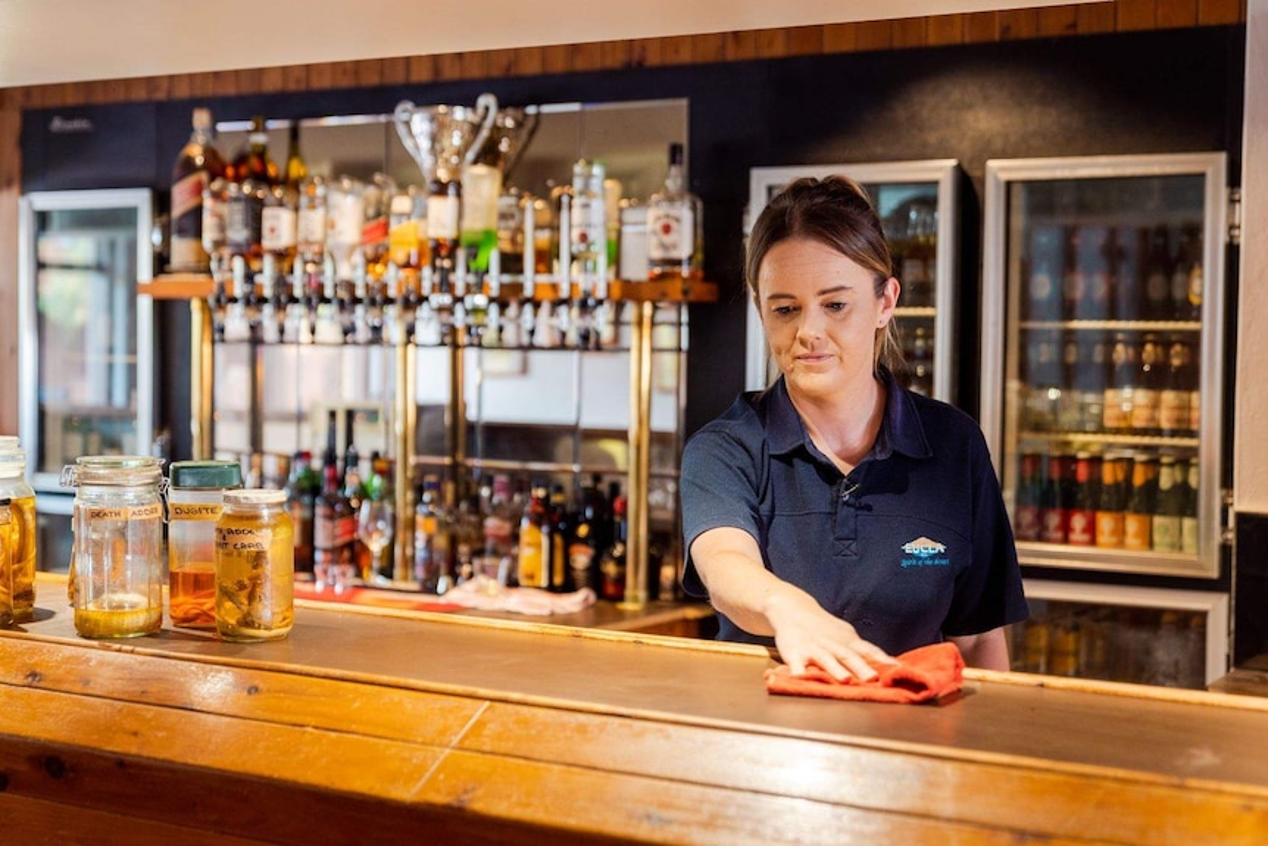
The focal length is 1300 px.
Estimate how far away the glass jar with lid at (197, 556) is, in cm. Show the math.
Edge pixels: (208, 460), (189, 629)
Real size: about 22.1 cm
Size in the image = sqrt((208 - 189)^2 + (629 - 460)^2) = 170 px
Distance from the camera = focal length * real size / size in the image = 1300 * 22.1 / 170 = 169.0 cm
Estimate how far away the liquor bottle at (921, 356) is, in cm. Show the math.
Edge pixels: (923, 326), (921, 394)
Real size: about 20.5 cm
Size in the image = sqrt((923 - 921)^2 + (394 - 326)^2) = 68 px
Distance from the camera = focal length * real size / size in the image = 1300 * 20.5 / 68 = 391.9 cm
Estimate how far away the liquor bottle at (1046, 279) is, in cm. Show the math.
Edge pixels: (1047, 226), (1044, 320)
Real size: about 28.2 cm
Size in the image = sqrt((1047 - 1044)^2 + (320 - 226)^2) = 94 px
Distance from the camera = focal length * real size / size in the image = 1300 * 28.2 / 94 = 390.0 cm
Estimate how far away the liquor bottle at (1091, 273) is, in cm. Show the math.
Edge pixels: (1091, 227), (1091, 320)
Real size: about 27.8 cm
Size in the image = 320 - 227 = 93 px
Distance from the camera = focal length * real size / size in the image = 1300 * 27.8 / 93 = 388.6 cm
